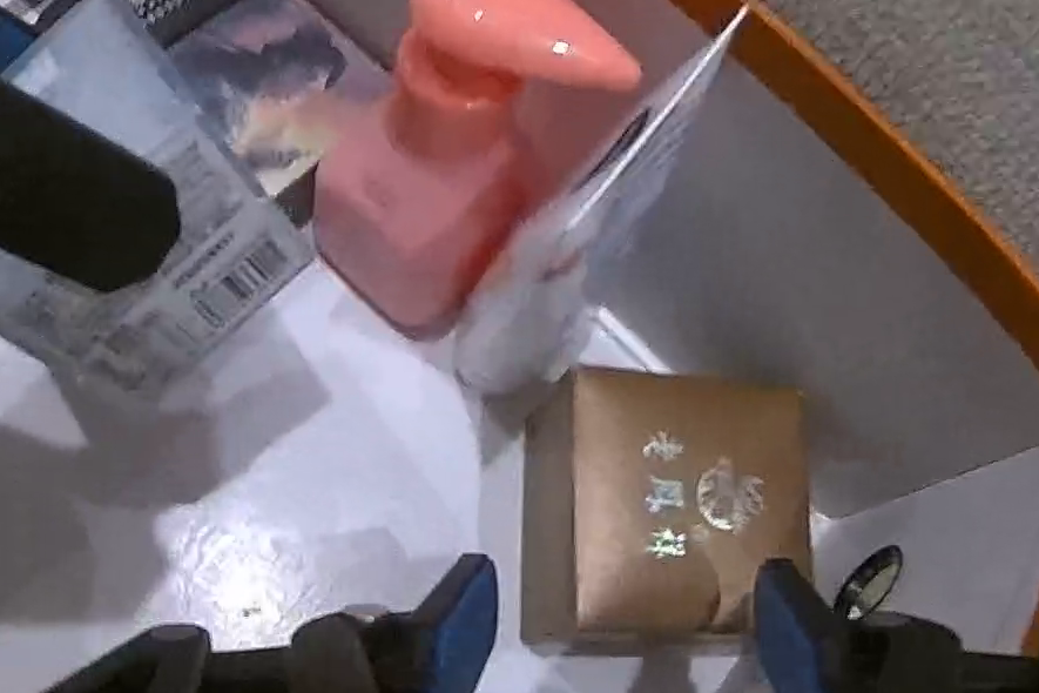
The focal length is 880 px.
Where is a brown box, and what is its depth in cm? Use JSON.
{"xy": [661, 491], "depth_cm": 19.7}
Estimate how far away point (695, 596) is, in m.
0.19
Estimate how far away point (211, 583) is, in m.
0.20
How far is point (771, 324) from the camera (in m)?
0.22
